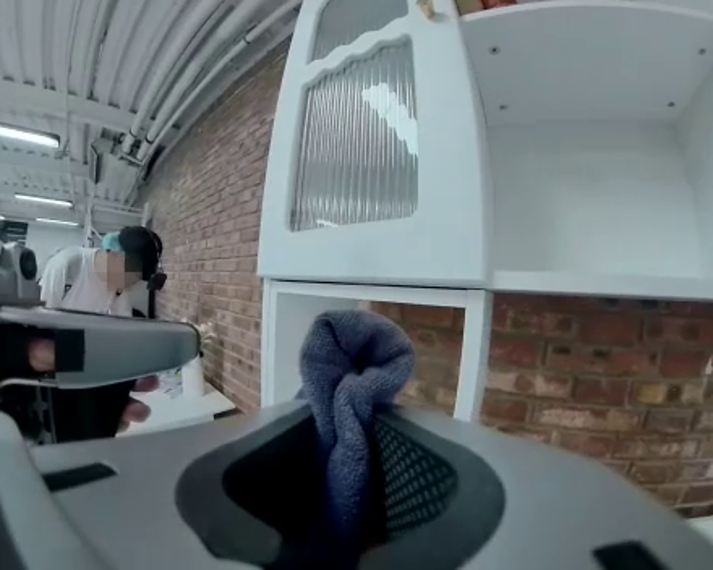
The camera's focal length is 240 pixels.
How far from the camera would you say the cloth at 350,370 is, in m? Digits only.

0.097

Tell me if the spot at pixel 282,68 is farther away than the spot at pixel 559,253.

Yes

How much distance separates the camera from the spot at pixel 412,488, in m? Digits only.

0.069

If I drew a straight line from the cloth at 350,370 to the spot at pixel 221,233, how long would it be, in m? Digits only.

1.202

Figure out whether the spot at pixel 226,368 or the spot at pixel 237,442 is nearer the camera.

spot at pixel 237,442

